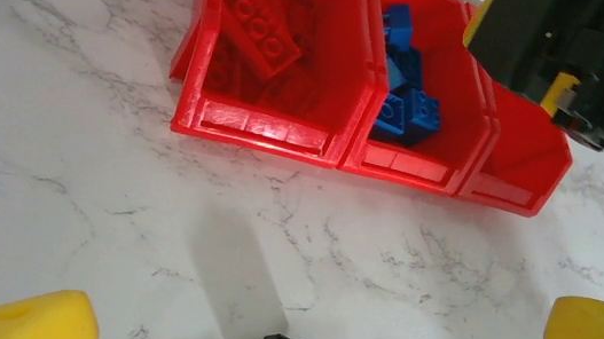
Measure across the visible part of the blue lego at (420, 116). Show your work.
Actual size ≈ 4.4 cm
Opposite edges: (419, 142), (422, 91)
Size in pixels = √((422 − 419)² + (142 − 91)²) = 51 px
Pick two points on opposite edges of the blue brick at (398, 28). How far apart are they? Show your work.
Actual size ≈ 3.8 cm
Opposite edges: (398, 5), (398, 48)
Size in pixels = 48 − 5 = 43 px
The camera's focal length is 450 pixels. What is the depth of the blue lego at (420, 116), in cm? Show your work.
Distance from the camera = focal length × actual size / size in pixels = 450 × 4.4 / 51 = 38.8 cm
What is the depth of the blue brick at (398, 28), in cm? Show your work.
Distance from the camera = focal length × actual size / size in pixels = 450 × 3.8 / 43 = 39.8 cm
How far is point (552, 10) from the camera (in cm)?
22.2
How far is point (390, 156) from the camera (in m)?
0.345
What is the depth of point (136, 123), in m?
0.287
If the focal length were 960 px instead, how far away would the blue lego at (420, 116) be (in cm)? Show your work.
Distance from the camera = focal length × actual size / size in pixels = 960 × 4.4 / 51 = 82.8 cm
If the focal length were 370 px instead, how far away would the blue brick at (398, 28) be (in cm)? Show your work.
Distance from the camera = focal length × actual size / size in pixels = 370 × 3.8 / 43 = 32.7 cm
